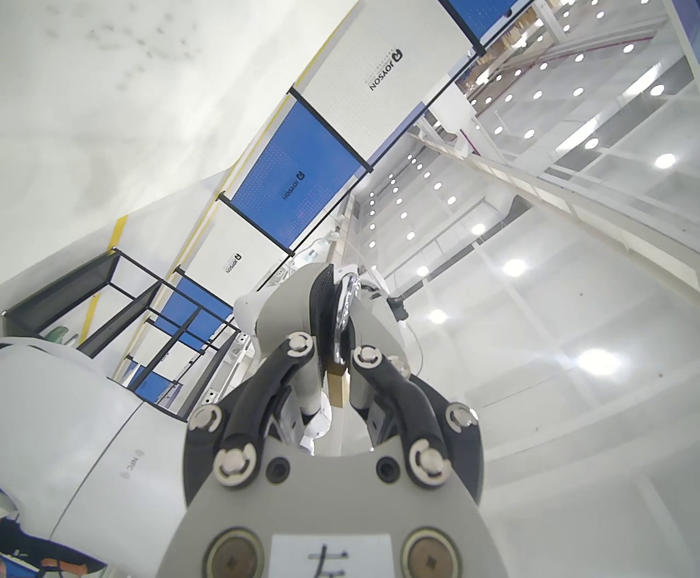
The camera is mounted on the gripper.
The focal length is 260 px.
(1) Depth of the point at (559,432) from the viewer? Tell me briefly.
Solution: The point at (559,432) has a depth from the camera of 5.229 metres.
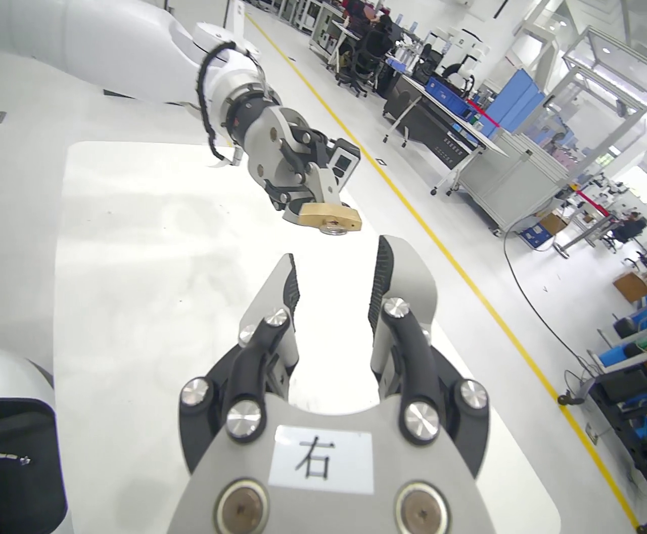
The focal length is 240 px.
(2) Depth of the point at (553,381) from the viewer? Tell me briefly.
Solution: The point at (553,381) has a depth from the camera of 1.702 metres.
